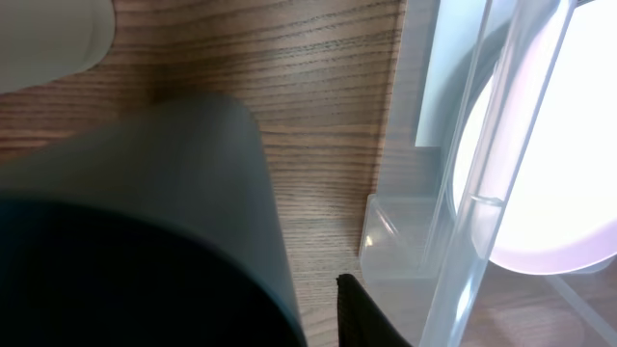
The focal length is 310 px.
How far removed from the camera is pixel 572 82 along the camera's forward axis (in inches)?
7.56

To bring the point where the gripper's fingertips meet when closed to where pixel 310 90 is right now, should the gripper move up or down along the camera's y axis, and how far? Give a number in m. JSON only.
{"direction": "up", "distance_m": 0.088}

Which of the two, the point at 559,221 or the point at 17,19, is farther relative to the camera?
the point at 559,221

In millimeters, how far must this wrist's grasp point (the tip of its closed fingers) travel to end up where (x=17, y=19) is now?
133

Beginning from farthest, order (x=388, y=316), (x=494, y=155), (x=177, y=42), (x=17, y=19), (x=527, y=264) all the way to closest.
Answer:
(x=388, y=316)
(x=527, y=264)
(x=494, y=155)
(x=177, y=42)
(x=17, y=19)

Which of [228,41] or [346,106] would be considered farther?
[346,106]

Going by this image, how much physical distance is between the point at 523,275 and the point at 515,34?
0.709 ft

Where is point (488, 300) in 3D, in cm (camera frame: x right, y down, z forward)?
(16.8, 11.9, 29.3)

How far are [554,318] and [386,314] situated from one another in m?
0.18

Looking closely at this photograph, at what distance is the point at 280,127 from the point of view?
0.689 feet

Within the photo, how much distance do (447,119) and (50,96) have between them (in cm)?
25.4

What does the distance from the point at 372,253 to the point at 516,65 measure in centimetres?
16.5

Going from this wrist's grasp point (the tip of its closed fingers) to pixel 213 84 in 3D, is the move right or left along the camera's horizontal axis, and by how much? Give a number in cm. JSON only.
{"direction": "left", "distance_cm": 5.9}

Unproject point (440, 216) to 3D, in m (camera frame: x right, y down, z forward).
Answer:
(0.103, 0.033, 0.248)

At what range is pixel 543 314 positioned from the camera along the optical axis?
0.31 metres

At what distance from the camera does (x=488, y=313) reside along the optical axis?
0.30 metres

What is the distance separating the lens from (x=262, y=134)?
0.21 meters

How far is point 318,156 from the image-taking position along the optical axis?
0.22m

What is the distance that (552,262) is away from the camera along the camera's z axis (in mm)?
234

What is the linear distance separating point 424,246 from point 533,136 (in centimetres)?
11.3

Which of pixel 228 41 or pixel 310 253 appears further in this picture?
pixel 310 253

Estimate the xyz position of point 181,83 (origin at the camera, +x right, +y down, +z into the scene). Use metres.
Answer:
(-0.079, -0.056, 0.193)

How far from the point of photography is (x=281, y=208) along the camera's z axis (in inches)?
9.17

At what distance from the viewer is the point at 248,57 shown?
19.1 centimetres

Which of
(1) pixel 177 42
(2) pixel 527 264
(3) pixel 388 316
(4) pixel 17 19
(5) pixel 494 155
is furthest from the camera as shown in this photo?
(3) pixel 388 316

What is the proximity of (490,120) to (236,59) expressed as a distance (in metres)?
0.16

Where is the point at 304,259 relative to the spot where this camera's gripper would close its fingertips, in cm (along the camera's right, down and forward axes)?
(-0.4, 3.5, 15.8)
